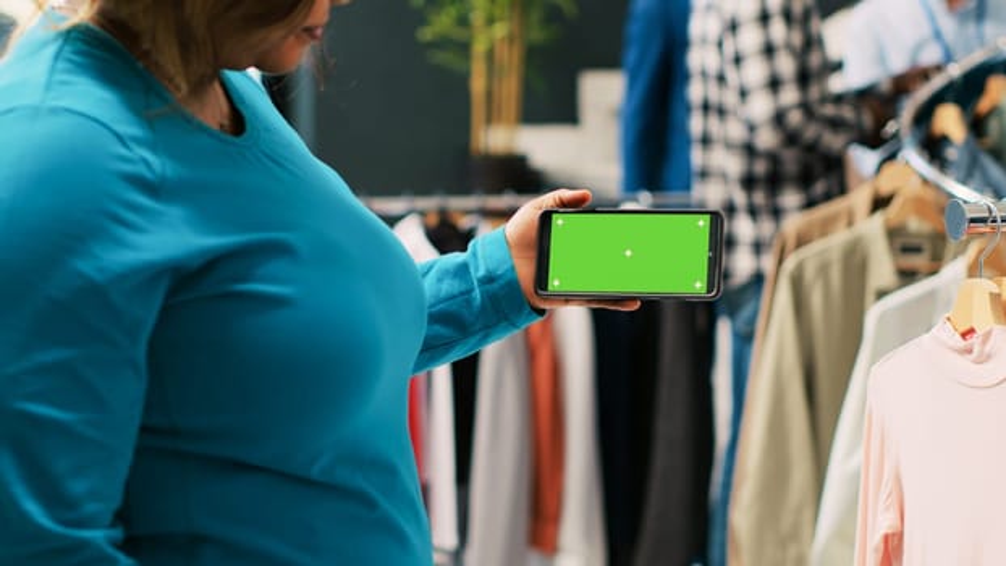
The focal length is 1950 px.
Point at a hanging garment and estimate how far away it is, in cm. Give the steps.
Position in the image: (435, 418)
Edge pixels: (416, 214), (448, 553)
Size in the image = sqrt((448 - 416)^2 + (553 - 214)^2) = 341 px
Actual size: about 56.8 cm
Distance from the camera = focal length * actual size / size in the image = 1950 * 56.8 / 341 = 324.8 cm
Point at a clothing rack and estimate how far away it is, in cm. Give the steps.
Position in the image: (513, 201)
Edge pixels: (364, 204), (694, 201)
Size in the image = sqrt((694 - 364)^2 + (204 - 201)^2) = 330 px
Actual size: about 58.1 cm
Distance from the camera = focal length * actual size / size in the image = 1950 * 58.1 / 330 = 343.3 cm
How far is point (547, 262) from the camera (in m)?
1.89
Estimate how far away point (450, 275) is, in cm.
195.5
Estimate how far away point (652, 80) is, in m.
3.46
